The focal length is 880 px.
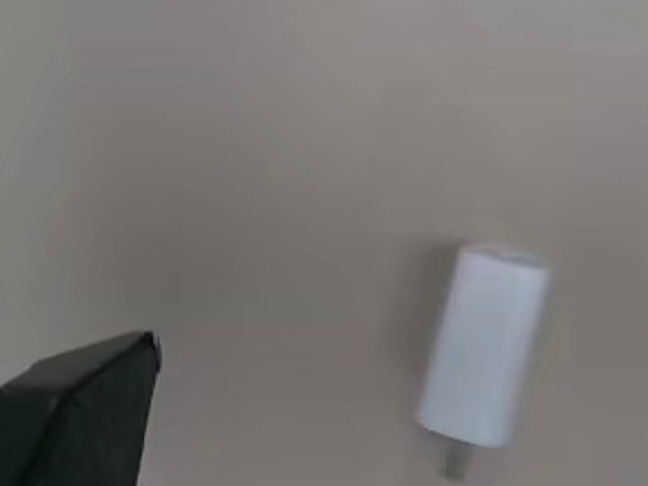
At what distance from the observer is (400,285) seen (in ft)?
0.782

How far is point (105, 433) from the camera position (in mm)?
83

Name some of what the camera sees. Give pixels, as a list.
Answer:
- charger (484, 342)

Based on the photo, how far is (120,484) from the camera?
8.8cm

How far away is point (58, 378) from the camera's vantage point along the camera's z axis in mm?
80

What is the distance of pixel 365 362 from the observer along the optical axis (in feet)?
0.787

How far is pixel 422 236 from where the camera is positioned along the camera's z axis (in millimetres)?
237
